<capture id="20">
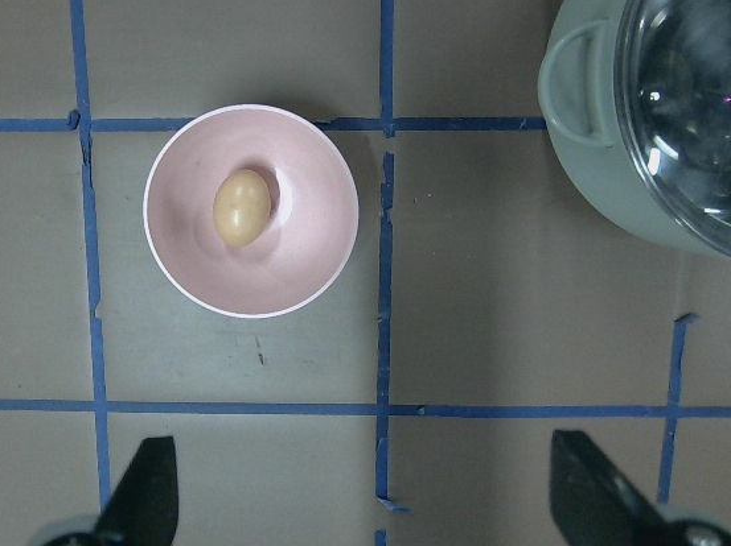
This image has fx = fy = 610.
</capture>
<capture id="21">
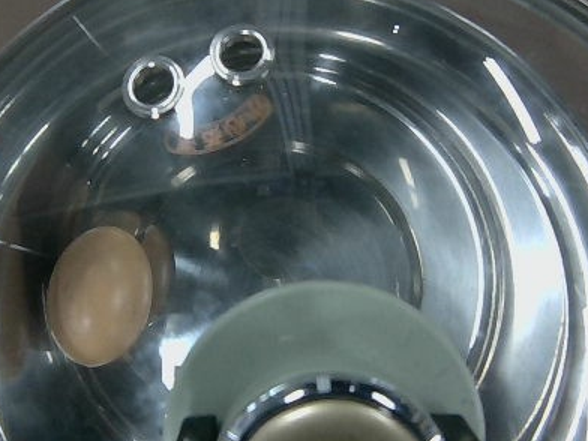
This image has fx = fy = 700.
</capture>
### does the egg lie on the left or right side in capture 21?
left

